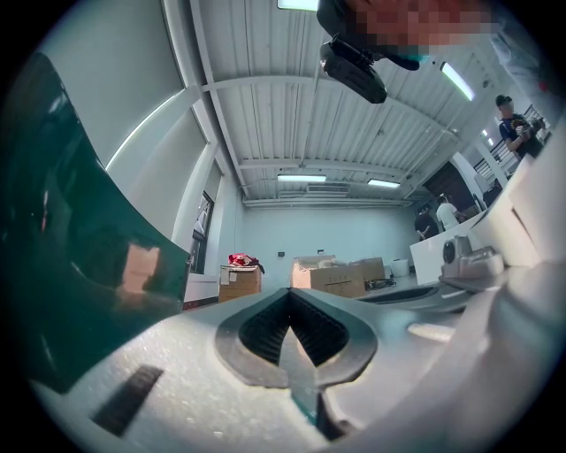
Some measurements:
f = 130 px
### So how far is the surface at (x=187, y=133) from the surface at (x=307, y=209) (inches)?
135.3

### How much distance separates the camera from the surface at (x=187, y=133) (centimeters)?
137.0

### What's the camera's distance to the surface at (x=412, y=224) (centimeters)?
417.7

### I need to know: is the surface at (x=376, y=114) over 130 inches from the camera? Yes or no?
No.

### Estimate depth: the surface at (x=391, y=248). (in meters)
3.797

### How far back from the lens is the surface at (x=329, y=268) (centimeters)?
114.4

